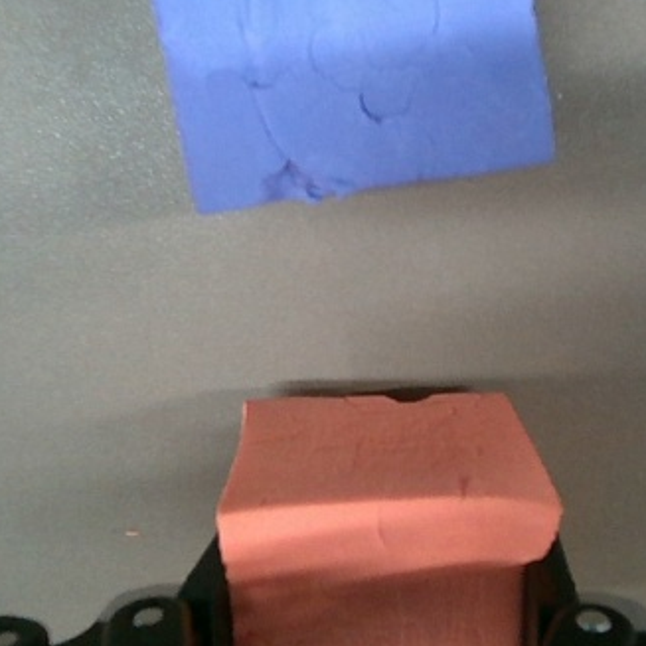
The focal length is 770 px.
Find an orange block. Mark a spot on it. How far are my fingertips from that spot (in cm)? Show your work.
Where the fingertips would meet: at (390, 580), depth ~ 16.4 cm
Orange block: at (382, 524), depth ~ 13.8 cm
Ahead = object depth - fingertip depth = 13.8 - 16.4 = -2.6 cm
Right of the fingertips ~ 0.0 cm
Down from the fingertips ~ -2.0 cm
Total distance = sqrt(ahead**2 + right**2 + down**2) = sqrt((-2.6)**2 + 0.0**2 + (-2.0)**2) = 3.3 cm
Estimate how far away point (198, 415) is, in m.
0.198
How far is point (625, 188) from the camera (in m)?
0.190
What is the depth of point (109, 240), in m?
0.187
